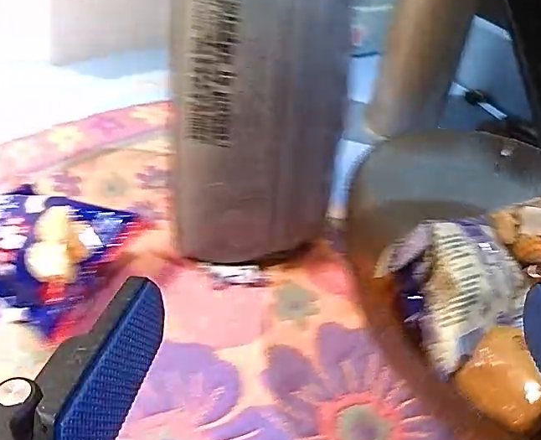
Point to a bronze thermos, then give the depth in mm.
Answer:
(429, 30), 369 mm

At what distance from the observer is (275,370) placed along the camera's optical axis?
0.865 ft

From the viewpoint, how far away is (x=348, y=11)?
9.48 inches

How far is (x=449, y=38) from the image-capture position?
373 mm

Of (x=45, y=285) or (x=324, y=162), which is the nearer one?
(x=45, y=285)

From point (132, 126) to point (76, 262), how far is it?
0.556 ft

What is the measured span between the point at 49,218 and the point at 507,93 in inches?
18.61

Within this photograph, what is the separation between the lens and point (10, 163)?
34.3 centimetres

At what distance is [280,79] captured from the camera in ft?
0.781

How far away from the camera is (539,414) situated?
0.630ft

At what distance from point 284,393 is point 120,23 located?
406 millimetres

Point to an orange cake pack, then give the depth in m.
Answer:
(500,378), 0.213 m

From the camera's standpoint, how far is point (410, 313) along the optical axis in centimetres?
27.1

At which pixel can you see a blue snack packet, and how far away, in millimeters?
[41, 248], 254 millimeters

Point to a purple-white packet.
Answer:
(458, 282)

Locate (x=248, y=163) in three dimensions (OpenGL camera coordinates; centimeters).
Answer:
(-1.1, 2.9, -26.1)

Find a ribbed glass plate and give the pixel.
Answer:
(399, 181)

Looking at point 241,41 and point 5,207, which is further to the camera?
point 5,207

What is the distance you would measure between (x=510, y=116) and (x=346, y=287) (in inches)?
12.94

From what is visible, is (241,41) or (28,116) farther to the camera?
(28,116)

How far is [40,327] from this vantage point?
241 mm

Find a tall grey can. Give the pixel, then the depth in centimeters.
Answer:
(259, 72), 23.5 centimeters

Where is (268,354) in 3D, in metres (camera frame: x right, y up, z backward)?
(-0.002, -0.072, -0.271)
